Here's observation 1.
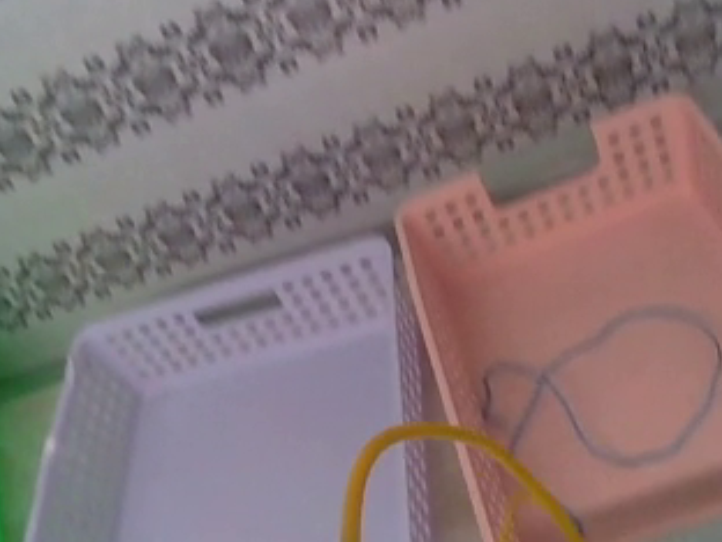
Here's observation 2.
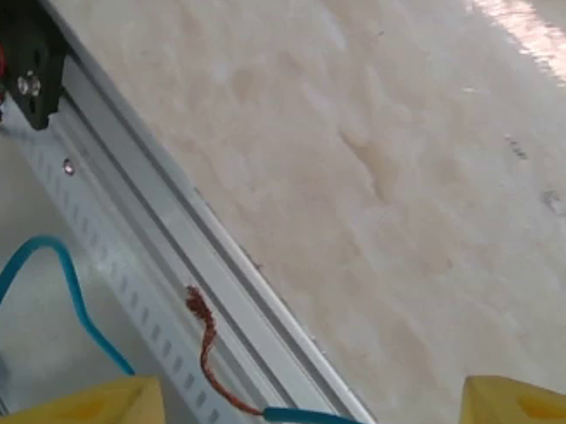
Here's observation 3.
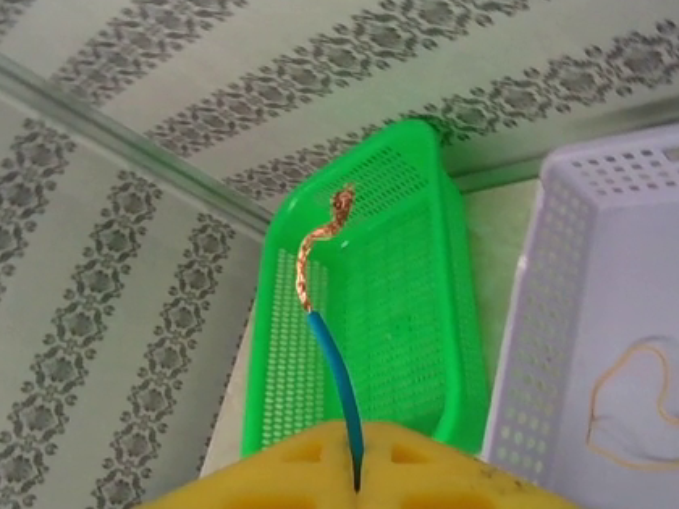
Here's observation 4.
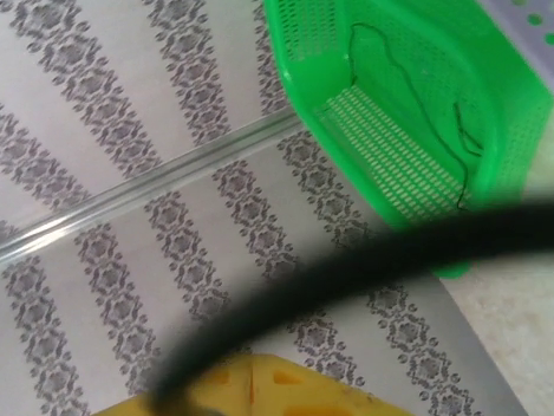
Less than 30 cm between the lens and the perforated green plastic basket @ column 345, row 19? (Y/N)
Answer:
N
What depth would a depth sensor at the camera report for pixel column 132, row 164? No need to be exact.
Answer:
about 77 cm
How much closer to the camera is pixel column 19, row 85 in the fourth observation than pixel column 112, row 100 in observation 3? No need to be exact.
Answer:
29 cm
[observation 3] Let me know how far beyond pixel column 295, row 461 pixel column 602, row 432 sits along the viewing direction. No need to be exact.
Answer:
about 40 cm
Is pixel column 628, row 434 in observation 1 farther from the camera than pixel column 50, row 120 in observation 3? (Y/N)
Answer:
N
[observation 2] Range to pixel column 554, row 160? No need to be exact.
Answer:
about 16 cm
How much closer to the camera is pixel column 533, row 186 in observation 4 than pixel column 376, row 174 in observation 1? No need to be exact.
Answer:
28 cm
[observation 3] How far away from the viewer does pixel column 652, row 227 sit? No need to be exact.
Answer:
about 52 cm
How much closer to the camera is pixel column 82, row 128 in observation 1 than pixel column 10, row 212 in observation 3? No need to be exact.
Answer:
13 cm
